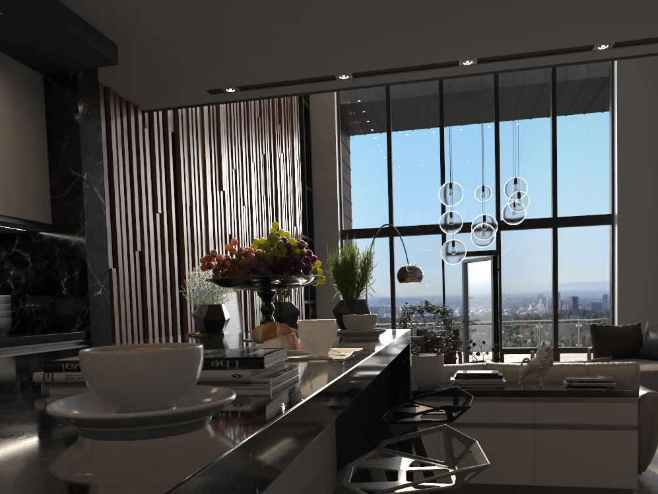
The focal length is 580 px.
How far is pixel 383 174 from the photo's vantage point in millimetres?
9998

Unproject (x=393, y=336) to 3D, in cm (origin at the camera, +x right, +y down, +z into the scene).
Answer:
(19, 27, 172)

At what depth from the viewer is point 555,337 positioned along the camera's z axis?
9.08 metres

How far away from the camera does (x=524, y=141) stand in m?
9.58

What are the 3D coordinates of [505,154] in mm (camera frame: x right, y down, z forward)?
(2820, -1443, 9617)

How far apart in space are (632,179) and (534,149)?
151 cm

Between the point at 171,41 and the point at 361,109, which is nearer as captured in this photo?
the point at 171,41

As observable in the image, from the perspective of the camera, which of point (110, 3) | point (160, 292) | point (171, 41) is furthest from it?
point (160, 292)

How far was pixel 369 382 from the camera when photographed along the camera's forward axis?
3.47 ft

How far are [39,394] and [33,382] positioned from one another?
5.8 inches

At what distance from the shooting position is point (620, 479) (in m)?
3.26

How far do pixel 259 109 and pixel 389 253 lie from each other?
385 cm

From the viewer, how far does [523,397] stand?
11.2ft

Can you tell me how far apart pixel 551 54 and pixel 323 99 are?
6.76 metres

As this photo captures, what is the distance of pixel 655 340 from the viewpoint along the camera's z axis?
736 cm

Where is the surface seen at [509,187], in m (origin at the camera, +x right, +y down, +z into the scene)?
(1.75, -0.56, 5.77)

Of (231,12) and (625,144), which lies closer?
(231,12)

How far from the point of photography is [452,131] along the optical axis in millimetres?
9832

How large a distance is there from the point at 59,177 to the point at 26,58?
59 centimetres

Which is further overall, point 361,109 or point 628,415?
point 361,109

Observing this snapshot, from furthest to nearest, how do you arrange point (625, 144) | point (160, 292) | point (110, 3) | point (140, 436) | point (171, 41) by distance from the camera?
point (625, 144) → point (160, 292) → point (171, 41) → point (110, 3) → point (140, 436)

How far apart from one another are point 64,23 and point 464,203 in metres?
7.67

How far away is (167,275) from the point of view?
4.30 metres
